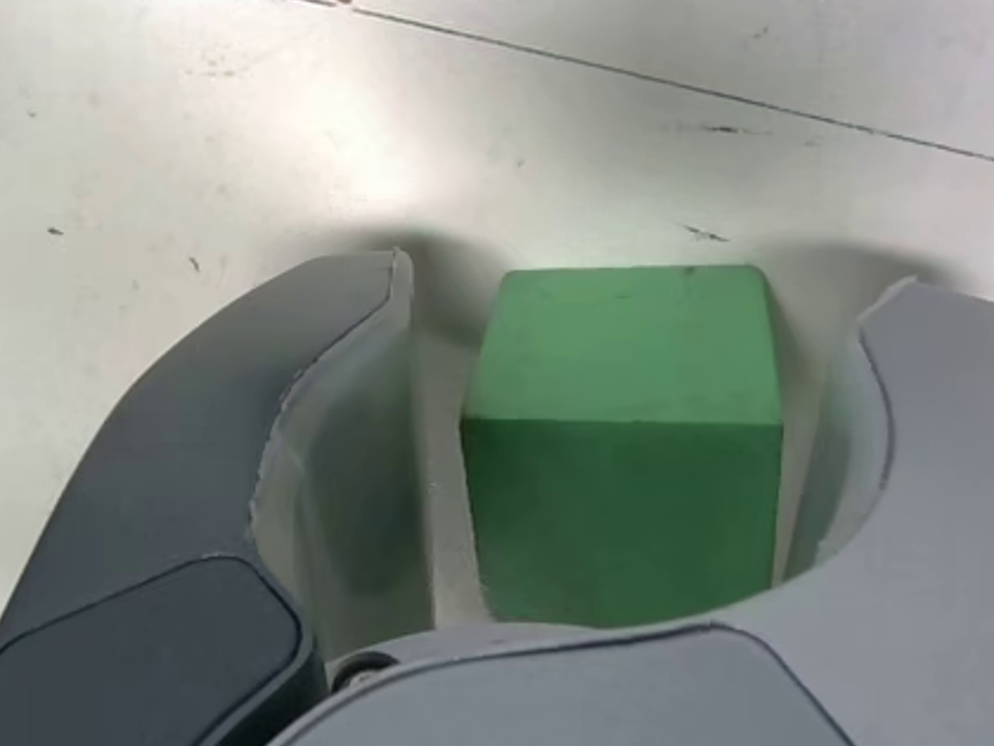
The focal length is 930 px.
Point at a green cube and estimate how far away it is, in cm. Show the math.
Pixel: (621, 429)
Opposite edges: (465, 451), (779, 443)
Size in pixels = √((779 - 465)² + (451 - 443)²) = 314 px
Physical size ≈ 3.9 cm
Distance from the camera = focal length × physical size / size in pixels = 930 × 3.9 / 314 = 11.6 cm
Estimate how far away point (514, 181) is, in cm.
14.3
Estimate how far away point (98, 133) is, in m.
0.157
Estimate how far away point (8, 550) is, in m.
0.229
